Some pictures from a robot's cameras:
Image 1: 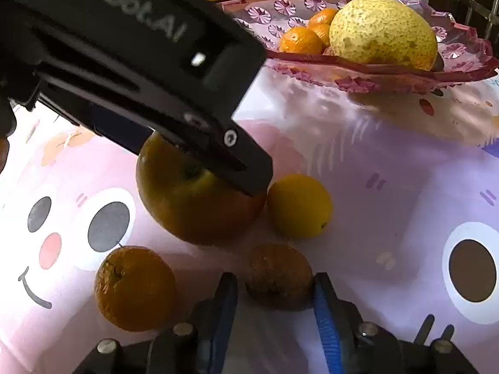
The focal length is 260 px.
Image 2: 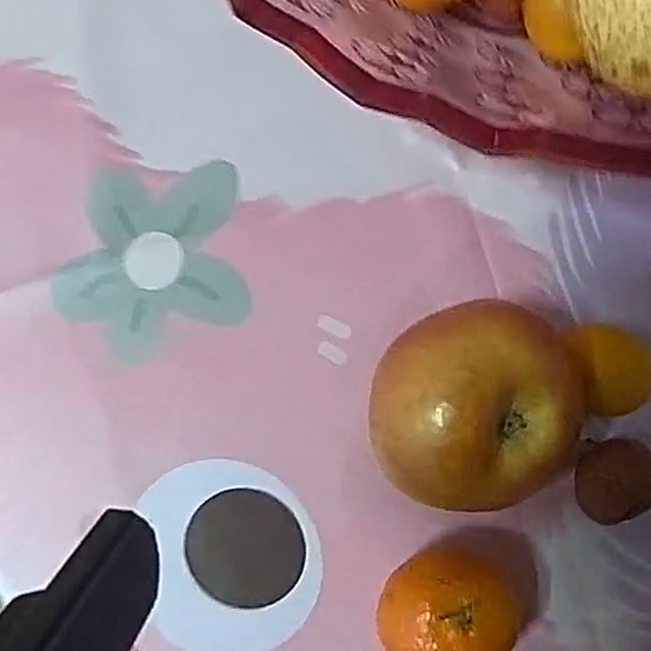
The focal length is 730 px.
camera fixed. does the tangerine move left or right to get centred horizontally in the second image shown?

left

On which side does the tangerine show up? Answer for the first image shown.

left

